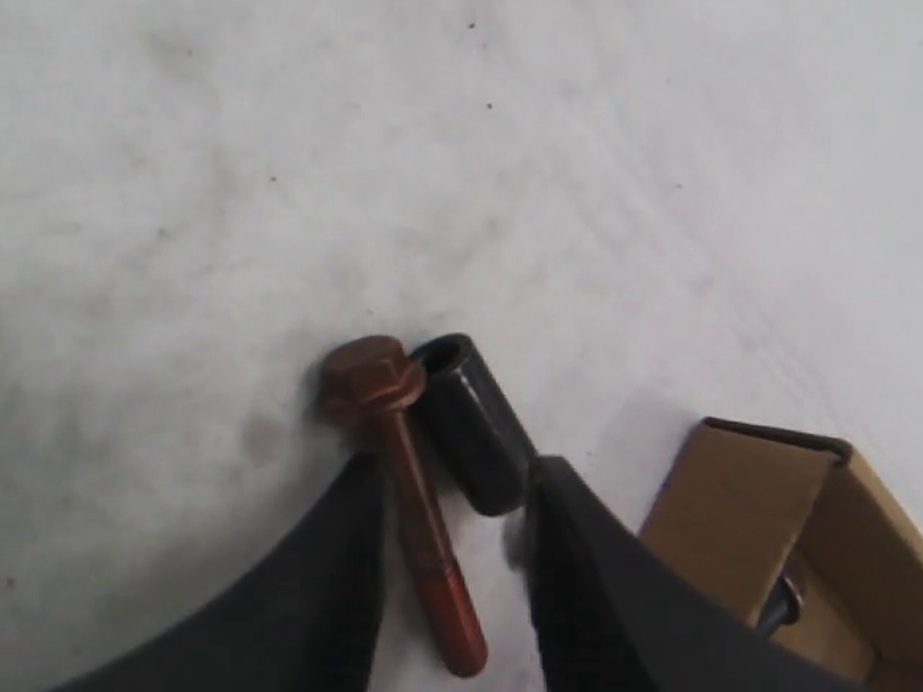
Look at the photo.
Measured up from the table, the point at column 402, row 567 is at 0.0 centimetres.
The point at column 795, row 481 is 3.3 centimetres above the table.
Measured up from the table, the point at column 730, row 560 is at 2.7 centimetres.
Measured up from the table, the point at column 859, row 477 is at 4.0 centimetres.
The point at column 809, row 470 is 3.5 centimetres above the table.
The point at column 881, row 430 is 0.0 centimetres above the table.
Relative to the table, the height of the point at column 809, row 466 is 3.5 centimetres.
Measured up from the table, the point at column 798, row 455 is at 3.1 centimetres.
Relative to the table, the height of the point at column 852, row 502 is 3.4 centimetres.
